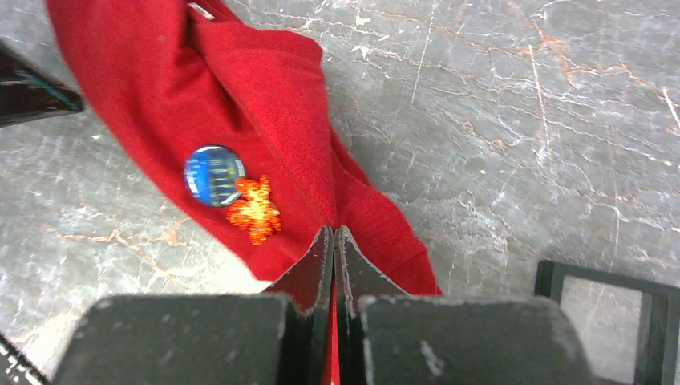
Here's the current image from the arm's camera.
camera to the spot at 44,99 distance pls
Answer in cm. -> about 22.8 centimeters
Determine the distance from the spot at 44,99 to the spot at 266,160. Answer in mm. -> about 152 millimeters
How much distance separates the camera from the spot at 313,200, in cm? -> about 16.1 centimeters
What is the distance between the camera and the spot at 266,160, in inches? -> about 9.2 inches
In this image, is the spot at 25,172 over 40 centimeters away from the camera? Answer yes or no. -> no
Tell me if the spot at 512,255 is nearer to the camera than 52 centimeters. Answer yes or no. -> yes
